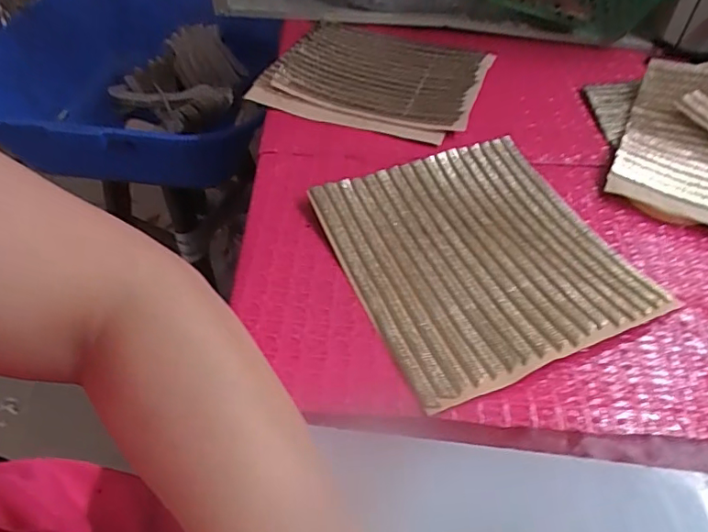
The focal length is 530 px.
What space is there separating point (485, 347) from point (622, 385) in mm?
91

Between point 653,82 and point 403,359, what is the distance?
42.6 cm

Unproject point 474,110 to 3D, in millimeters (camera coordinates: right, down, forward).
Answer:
(119, -153, 522)

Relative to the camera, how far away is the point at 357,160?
0.486 metres

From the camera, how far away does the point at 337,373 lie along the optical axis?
0.345 metres

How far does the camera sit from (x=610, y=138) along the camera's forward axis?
522 millimetres

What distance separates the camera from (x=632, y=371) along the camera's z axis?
1.167 ft

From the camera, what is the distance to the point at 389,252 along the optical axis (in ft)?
1.353

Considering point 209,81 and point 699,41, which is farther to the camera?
point 209,81

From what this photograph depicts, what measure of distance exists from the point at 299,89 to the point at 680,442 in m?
0.457

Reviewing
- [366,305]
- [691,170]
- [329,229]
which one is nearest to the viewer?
[366,305]

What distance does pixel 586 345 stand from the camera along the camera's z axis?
1.165 ft

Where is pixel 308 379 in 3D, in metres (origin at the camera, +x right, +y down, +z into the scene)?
(-0.029, 0.073, 0.342)

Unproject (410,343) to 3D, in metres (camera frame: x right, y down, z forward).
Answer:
(0.038, 0.052, 0.358)

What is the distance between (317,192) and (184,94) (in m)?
0.780

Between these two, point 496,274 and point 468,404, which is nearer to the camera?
point 468,404

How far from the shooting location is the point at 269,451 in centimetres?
19.1

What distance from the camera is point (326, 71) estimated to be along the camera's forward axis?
1.935 feet

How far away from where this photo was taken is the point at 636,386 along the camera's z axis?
13.70 inches

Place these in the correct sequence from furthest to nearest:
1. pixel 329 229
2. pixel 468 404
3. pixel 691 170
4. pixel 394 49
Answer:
pixel 394 49 > pixel 691 170 > pixel 329 229 > pixel 468 404

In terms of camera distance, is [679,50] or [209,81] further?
[209,81]

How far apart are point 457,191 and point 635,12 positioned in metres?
0.367

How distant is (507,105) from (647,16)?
0.242 m
